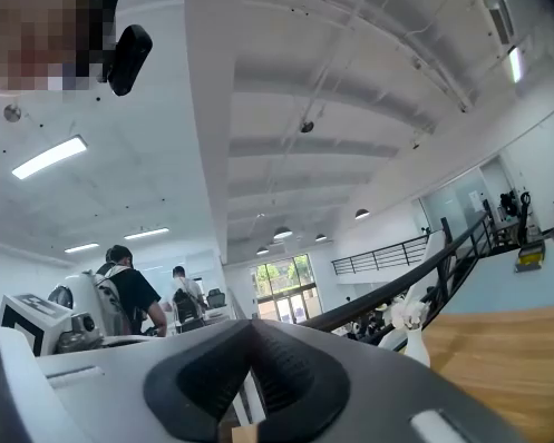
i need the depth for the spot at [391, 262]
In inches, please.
216.9 inches
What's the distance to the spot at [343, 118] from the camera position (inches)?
120.7 inches
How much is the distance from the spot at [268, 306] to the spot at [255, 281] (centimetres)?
135.5 centimetres
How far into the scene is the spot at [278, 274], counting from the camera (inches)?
303.5 inches
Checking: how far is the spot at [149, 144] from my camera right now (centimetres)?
225.9 centimetres
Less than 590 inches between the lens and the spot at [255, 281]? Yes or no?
Yes
